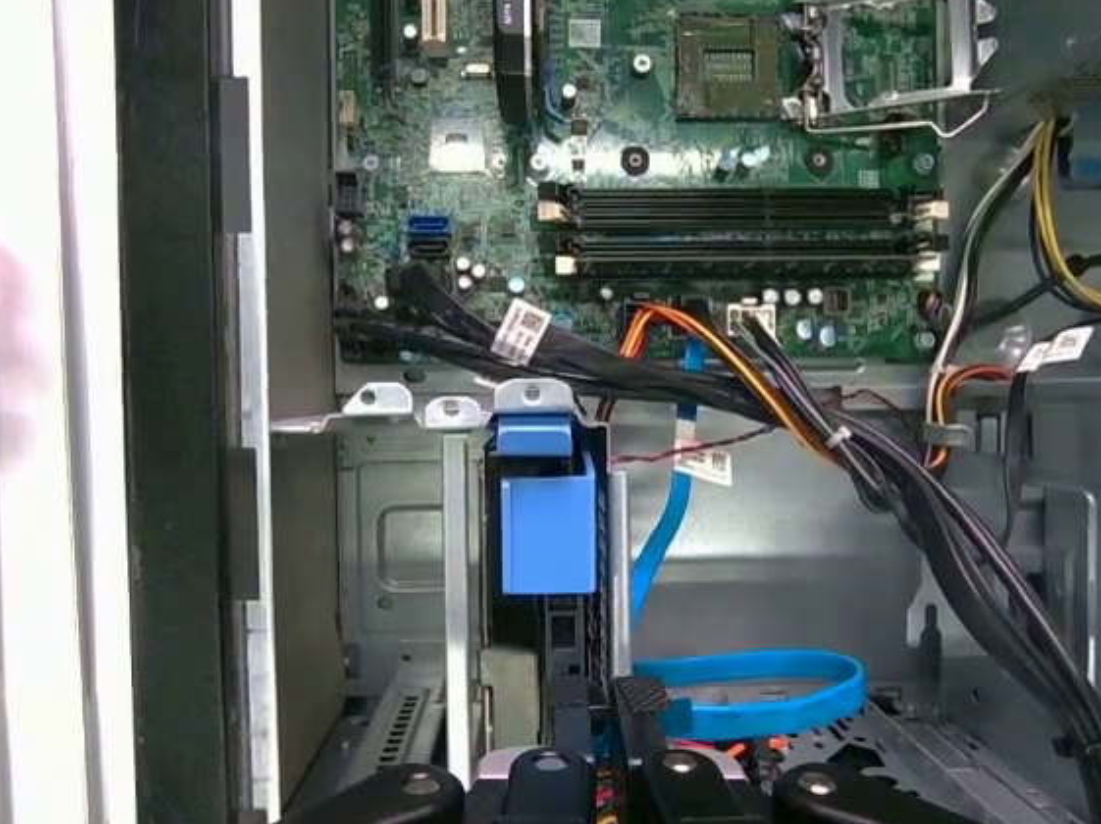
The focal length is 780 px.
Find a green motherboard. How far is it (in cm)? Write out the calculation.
Location: (666, 65)
Edges: (336, 147), (937, 147)
Size in the image = 937 - 336 = 601 px
Actual size: about 24.3 cm
Distance from the camera = focal length * actual size / size in the image = 780 * 24.3 / 601 = 31.5 cm
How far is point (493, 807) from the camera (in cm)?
11.0
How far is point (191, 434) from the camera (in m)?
0.155
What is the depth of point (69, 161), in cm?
32.5
